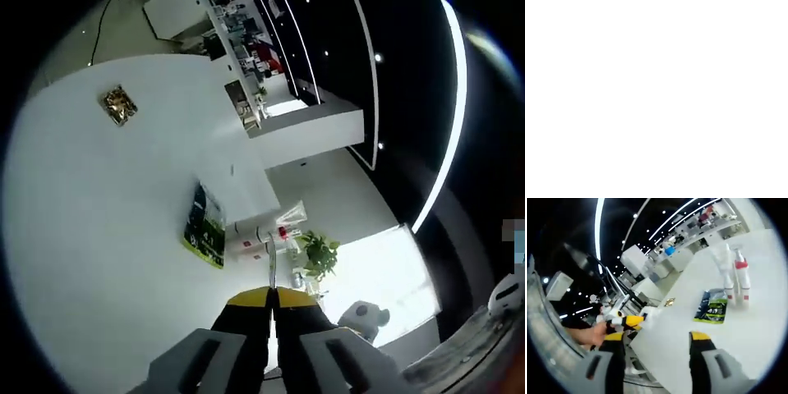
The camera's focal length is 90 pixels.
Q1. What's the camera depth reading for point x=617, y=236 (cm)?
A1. Roughly 253.3 cm.

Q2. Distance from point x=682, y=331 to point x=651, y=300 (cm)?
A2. Roughly 180.3 cm in a straight line.

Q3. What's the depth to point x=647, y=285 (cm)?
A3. Maybe 201.6 cm.

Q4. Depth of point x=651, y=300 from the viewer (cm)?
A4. Approximately 206.8 cm.

